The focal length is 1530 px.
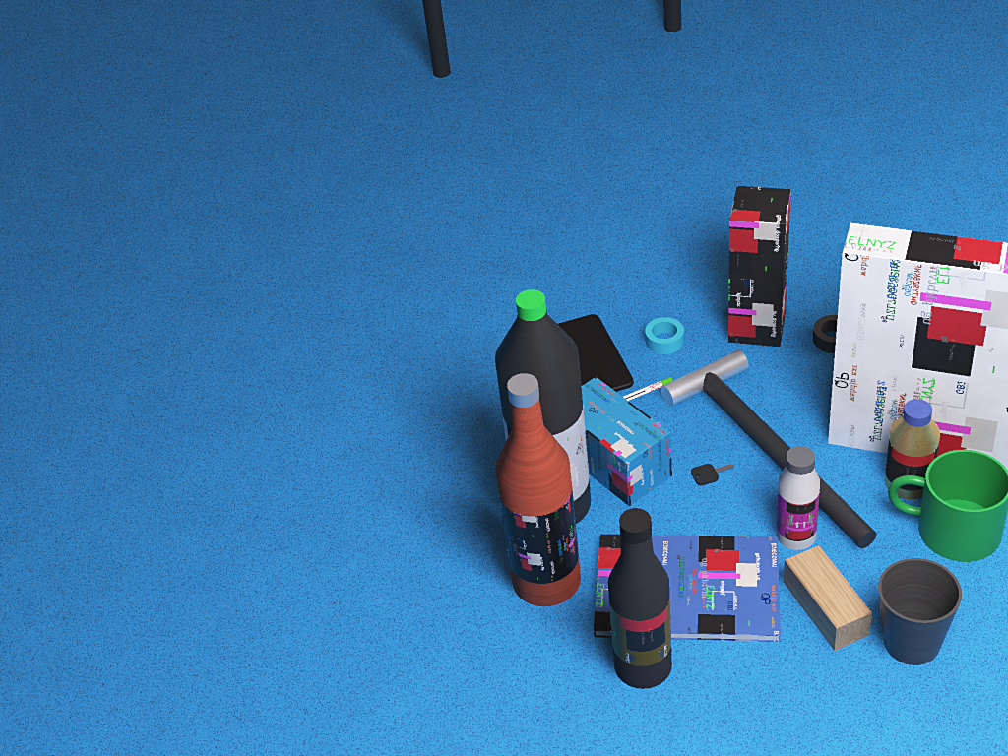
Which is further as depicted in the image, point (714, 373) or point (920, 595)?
point (714, 373)

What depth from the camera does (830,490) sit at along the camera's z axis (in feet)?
5.602

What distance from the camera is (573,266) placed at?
2.065 m

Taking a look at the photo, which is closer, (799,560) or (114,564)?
(799,560)

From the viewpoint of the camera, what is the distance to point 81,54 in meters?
2.582

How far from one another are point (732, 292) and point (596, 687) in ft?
1.788

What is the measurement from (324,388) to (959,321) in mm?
783

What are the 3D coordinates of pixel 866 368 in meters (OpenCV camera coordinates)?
(0.400, -0.010, 1.691)

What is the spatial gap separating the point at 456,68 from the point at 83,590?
1092 mm

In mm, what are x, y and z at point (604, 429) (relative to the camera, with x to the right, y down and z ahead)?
(114, 59, 1739)

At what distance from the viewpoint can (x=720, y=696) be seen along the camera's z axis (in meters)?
1.559

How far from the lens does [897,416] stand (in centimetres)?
172.6

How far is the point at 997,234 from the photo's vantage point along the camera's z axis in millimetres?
2029

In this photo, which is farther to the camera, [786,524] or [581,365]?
[581,365]

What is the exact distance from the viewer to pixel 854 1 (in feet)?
8.109

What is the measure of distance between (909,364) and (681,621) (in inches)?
14.75

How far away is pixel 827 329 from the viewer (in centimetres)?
192.4
